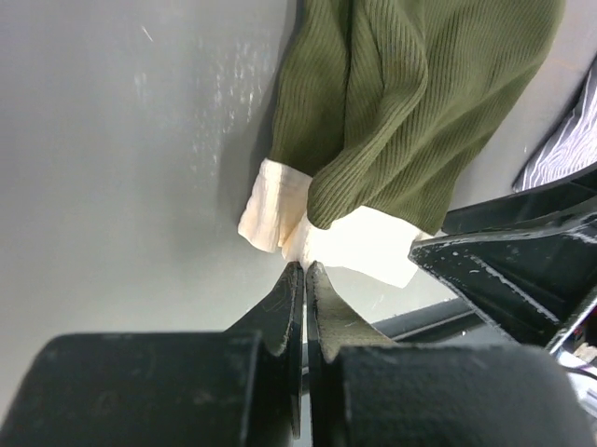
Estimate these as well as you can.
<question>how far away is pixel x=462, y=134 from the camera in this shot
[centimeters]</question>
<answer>around 20.0 centimeters</answer>
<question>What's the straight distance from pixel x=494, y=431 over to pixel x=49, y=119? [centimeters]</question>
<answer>around 13.5 centimeters</answer>
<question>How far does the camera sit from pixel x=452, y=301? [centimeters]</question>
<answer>around 29.6 centimeters</answer>
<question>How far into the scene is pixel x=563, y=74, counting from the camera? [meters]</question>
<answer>around 0.260 meters</answer>
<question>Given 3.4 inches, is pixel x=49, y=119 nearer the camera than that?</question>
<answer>nope</answer>
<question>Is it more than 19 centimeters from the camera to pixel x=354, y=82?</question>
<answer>nope</answer>
